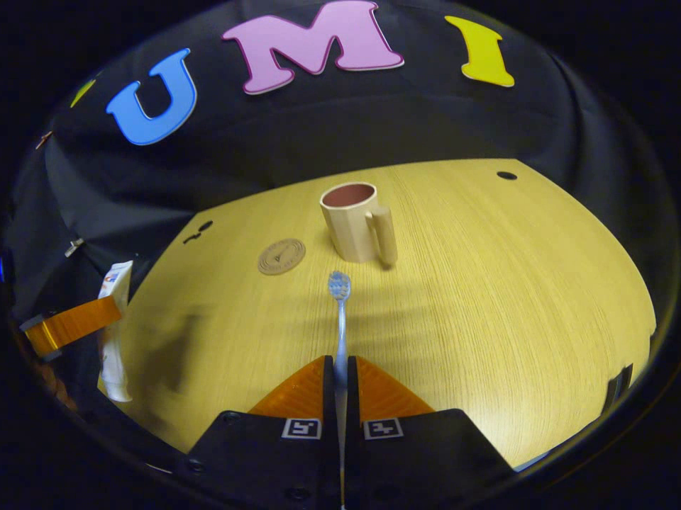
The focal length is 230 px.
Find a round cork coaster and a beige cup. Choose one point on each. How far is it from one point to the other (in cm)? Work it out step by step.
Round cork coaster: at (281, 256), depth ≈ 38.7 cm
Beige cup: at (355, 223), depth ≈ 27.8 cm
Gap across the image ≈ 12.6 cm
Depth gap = 38.7 - 27.8 = 10.9 cm
Total distance = √(gap across the image² + depth gap²) = √(12.6² + 10.9²) = 16.7 cm
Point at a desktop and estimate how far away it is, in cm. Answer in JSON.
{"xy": [486, 283], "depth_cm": 23.2}
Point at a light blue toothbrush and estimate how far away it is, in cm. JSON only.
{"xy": [341, 294], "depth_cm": 16.4}
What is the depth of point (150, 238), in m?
0.654
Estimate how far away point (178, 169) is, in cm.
51.2
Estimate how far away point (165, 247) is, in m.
0.710
